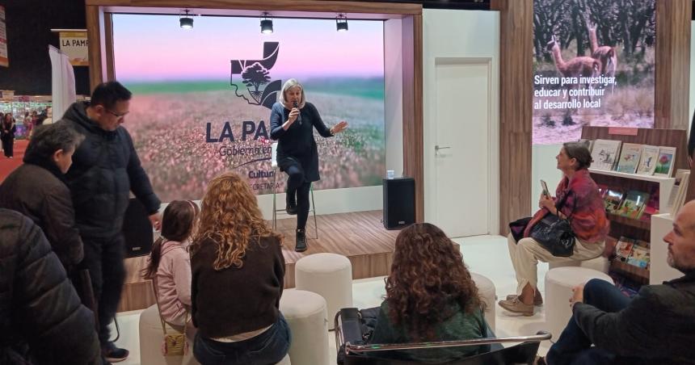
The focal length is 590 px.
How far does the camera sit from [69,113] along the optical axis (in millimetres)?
2988

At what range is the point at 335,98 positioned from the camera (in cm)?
670

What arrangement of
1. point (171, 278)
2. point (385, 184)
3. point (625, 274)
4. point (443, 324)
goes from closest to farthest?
point (443, 324)
point (171, 278)
point (625, 274)
point (385, 184)

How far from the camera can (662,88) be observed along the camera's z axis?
7.06 metres

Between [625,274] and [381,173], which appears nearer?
[625,274]

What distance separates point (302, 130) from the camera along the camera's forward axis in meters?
5.27

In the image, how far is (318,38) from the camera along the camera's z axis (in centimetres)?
651

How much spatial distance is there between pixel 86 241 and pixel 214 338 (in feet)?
3.54

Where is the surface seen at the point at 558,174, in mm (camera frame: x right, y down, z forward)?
(2375, -86, 6641)

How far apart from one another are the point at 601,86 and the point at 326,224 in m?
3.61

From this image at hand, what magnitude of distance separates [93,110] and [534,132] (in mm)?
4896

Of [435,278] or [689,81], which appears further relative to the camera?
[689,81]

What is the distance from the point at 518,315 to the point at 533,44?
3.44m

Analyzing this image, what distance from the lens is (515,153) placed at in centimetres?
627

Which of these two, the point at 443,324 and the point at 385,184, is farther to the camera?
the point at 385,184

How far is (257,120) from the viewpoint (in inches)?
253

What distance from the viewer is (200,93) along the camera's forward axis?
620 cm

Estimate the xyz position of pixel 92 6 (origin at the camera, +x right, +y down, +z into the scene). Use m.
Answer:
(-2.00, -1.39, 4.64)

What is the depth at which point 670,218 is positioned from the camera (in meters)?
3.69

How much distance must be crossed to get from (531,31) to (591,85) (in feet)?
4.02

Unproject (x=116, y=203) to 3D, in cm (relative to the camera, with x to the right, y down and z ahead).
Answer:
(-122, 11, 313)

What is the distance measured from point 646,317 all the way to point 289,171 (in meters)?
3.65

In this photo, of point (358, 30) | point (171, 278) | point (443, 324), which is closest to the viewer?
point (443, 324)
